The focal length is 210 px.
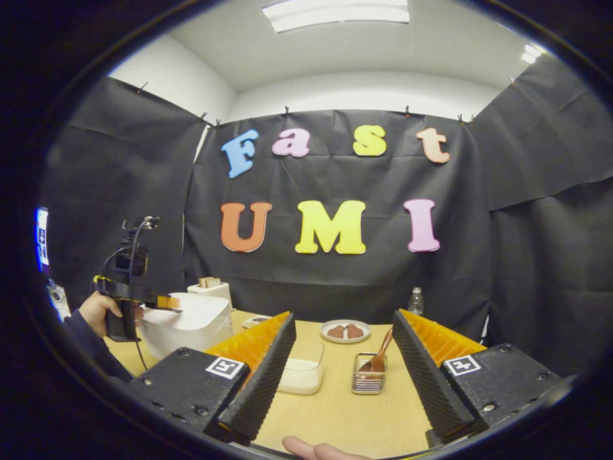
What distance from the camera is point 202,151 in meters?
1.23

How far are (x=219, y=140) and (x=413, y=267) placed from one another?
1.58 m

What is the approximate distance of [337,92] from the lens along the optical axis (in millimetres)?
1472

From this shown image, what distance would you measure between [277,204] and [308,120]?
2.236 ft

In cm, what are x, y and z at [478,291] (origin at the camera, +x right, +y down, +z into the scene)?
(87.0, 36.8, 72.2)

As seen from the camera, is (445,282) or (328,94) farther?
(328,94)

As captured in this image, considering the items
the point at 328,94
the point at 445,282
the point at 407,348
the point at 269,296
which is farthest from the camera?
the point at 328,94

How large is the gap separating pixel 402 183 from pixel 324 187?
42.6cm

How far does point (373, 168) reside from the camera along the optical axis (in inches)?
40.78

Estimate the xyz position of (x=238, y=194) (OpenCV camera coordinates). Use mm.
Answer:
(-413, -237, 1159)

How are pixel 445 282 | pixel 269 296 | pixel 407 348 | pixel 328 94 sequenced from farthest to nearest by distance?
1. pixel 328 94
2. pixel 269 296
3. pixel 445 282
4. pixel 407 348

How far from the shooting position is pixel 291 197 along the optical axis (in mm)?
1115

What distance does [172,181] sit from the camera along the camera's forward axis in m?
1.02

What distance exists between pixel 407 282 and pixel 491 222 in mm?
629

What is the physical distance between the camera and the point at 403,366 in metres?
0.40

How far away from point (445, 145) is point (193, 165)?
5.488 ft

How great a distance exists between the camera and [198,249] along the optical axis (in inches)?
43.60

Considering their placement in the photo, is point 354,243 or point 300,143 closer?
point 354,243

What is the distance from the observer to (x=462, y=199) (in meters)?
0.85

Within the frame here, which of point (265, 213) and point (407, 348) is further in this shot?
point (265, 213)

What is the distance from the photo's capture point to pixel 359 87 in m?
1.42

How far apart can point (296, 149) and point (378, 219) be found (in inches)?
26.38

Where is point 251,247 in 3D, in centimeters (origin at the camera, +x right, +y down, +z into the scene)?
(-29.6, 10.5, 106.7)
